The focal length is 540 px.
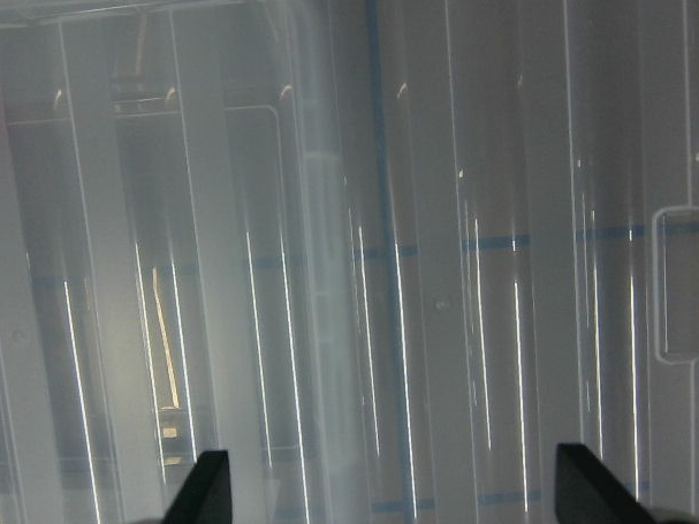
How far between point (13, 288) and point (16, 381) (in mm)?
85

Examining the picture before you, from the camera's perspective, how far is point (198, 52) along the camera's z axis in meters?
0.452

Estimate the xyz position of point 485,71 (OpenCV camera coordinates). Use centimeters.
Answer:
(11.6, -16.2, 45.8)

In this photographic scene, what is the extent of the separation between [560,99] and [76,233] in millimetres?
435

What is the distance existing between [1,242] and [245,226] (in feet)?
0.709

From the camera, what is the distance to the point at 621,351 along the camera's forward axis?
0.481m

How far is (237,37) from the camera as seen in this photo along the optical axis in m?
0.450

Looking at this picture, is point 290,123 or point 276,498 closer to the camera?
point 290,123

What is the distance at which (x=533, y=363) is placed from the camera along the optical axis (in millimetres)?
483

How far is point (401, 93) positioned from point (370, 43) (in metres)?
0.050

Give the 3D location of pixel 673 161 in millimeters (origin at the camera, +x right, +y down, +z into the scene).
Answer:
(281, -87, 464)

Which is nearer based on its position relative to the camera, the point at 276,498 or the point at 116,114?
the point at 116,114

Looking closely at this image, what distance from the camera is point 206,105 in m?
0.457

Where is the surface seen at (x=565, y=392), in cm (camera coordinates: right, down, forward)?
(19.6, 11.8, 48.5)

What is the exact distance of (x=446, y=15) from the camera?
0.453 metres

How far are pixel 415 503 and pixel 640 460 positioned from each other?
21.2cm

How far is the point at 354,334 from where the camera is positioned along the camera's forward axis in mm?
480

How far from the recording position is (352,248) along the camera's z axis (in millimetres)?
473

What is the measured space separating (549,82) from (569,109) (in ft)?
0.095

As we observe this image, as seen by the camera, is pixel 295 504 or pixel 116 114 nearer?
pixel 116 114

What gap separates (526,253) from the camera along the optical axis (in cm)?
47.3
